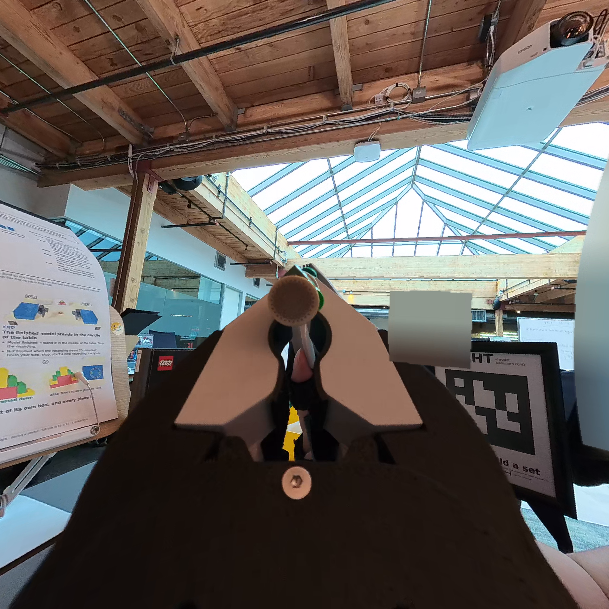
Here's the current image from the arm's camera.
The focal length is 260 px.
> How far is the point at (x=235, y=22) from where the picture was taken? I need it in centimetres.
203.8 centimetres
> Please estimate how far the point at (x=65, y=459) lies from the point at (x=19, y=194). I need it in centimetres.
362.3 centimetres
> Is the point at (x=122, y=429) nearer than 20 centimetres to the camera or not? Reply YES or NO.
YES
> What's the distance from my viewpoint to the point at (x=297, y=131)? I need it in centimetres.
252.0 centimetres
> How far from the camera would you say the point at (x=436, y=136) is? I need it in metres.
2.285 metres
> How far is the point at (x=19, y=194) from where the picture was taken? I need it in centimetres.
341.7 centimetres
